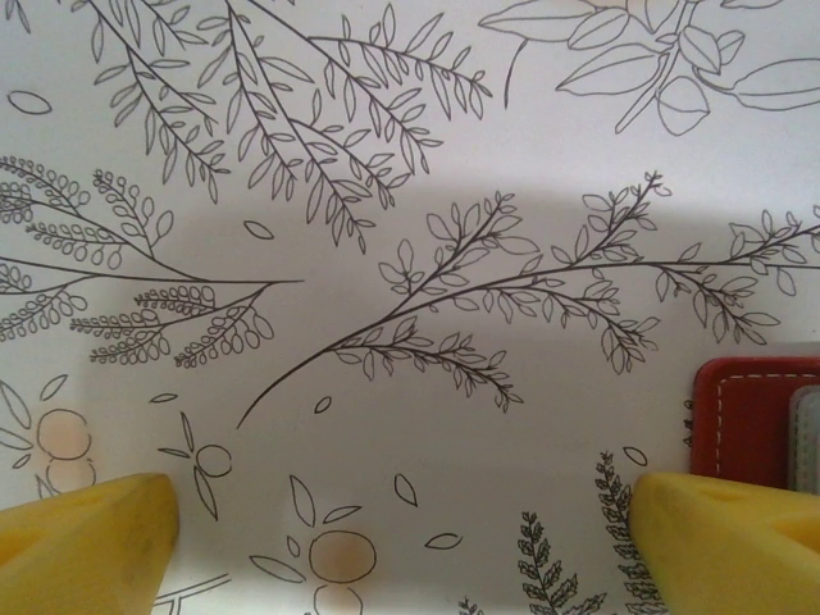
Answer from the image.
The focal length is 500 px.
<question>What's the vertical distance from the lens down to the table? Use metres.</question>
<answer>0.090 metres.</answer>
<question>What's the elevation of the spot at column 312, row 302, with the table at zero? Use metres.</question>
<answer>0.000 metres.</answer>
